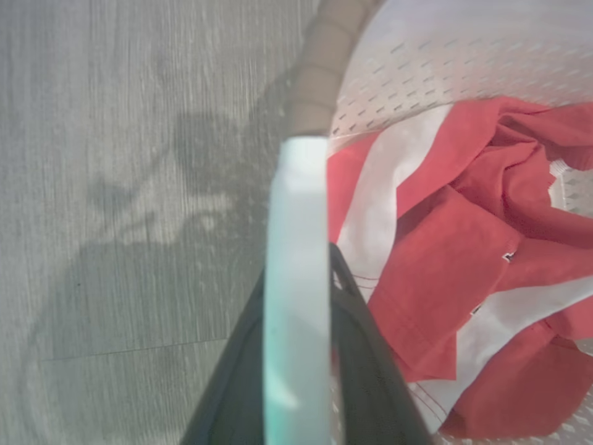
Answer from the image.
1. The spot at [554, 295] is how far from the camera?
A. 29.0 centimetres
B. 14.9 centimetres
B
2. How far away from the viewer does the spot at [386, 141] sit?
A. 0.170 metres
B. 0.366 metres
A
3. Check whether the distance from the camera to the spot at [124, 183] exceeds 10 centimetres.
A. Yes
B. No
A
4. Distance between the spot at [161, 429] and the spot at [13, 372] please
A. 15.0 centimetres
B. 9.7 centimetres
B
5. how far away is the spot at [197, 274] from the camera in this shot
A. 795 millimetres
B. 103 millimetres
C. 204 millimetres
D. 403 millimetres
C
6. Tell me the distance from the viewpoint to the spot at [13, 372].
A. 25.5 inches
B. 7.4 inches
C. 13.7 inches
B
